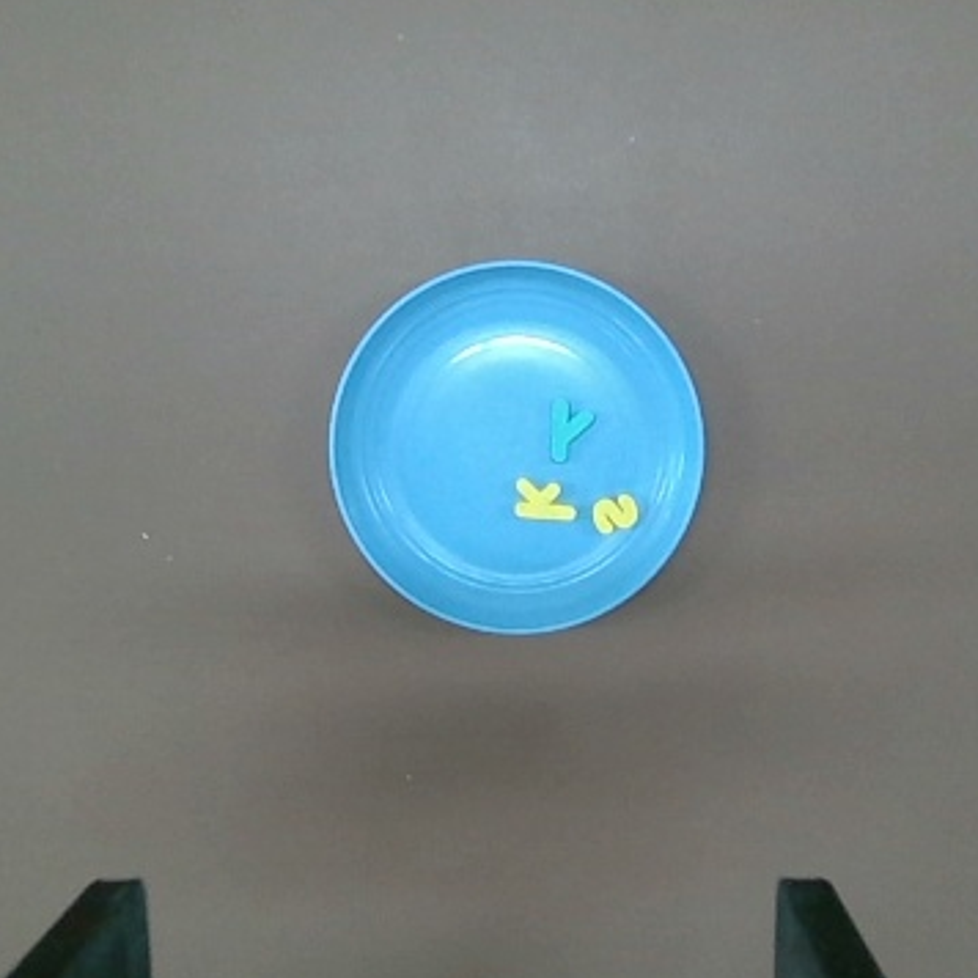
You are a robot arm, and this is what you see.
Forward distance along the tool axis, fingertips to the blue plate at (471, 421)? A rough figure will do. 0.42 m.
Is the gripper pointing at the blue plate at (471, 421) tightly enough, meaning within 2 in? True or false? False.
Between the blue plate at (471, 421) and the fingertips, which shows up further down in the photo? The fingertips.
